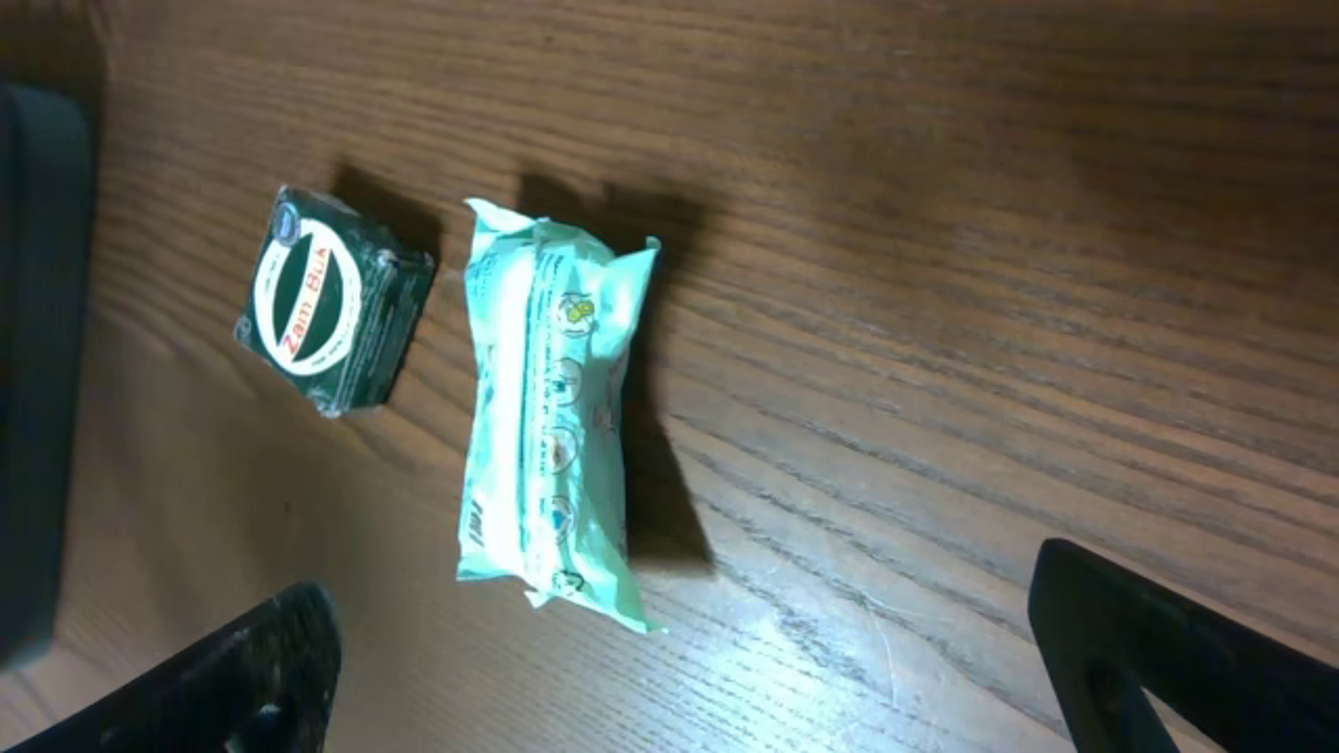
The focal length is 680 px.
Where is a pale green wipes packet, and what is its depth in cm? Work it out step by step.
Pixel: (555, 295)
Opposite edges: (552, 596), (562, 224)
Apparent span = √((562 − 552)² + (596 − 224)²) = 372 px
Real span ≈ 10.1 cm
Distance from the camera = focal length × real span / apparent span = 680 × 10.1 / 372 = 18.5 cm
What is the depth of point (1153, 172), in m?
0.15
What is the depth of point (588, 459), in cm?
18.6
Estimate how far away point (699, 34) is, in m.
0.20
